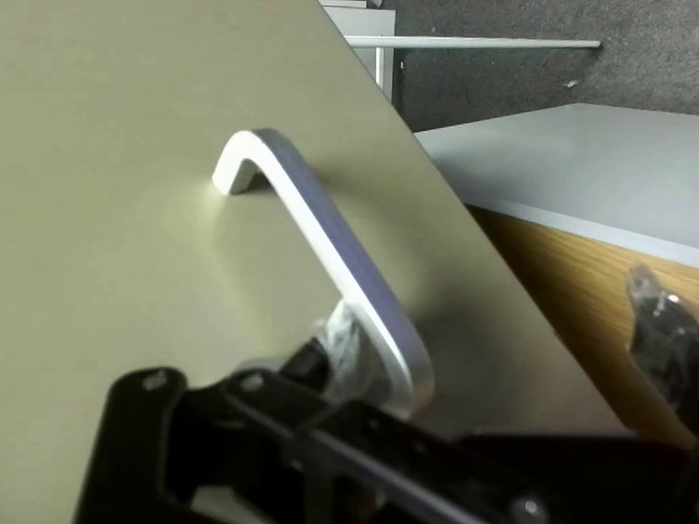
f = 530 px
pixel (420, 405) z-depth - 12.3 cm
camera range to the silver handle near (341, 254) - 13.2 cm
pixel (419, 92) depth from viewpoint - 157.0 cm
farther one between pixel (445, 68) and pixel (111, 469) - pixel (445, 68)
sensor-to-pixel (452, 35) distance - 144.1 cm
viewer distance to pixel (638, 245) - 31.0 cm
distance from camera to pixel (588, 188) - 46.1 cm
